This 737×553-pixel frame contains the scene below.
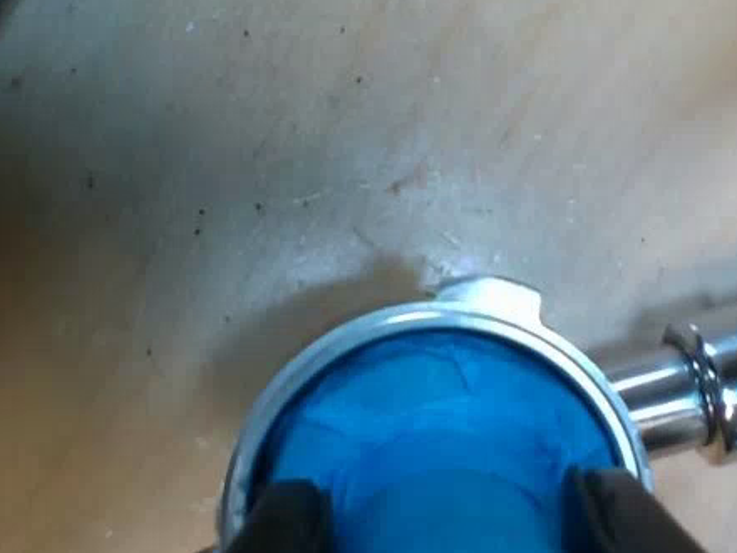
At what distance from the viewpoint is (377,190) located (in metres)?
0.173

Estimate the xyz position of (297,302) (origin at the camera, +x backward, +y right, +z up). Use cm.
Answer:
(-17.1, -1.2, -0.4)

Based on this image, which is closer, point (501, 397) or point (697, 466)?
point (501, 397)

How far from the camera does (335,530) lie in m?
0.111

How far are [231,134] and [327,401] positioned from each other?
0.186ft

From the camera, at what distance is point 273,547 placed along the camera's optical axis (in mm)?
97

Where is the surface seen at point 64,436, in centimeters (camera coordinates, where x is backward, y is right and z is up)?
(-16.7, -4.9, -2.6)

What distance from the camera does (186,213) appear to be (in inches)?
6.64

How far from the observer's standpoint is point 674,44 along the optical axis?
180mm

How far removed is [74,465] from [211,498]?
23mm

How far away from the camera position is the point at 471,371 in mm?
131

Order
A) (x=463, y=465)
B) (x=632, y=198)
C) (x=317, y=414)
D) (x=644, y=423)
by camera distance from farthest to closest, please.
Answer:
(x=632, y=198), (x=644, y=423), (x=317, y=414), (x=463, y=465)

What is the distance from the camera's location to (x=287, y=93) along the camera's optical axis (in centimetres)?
17.0

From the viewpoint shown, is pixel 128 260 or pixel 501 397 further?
pixel 128 260

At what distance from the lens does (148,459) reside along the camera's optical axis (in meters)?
0.169

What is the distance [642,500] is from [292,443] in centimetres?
4.8

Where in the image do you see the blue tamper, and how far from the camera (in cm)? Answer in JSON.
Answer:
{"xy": [434, 426], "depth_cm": 12.3}

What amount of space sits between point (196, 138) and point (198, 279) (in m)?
0.023
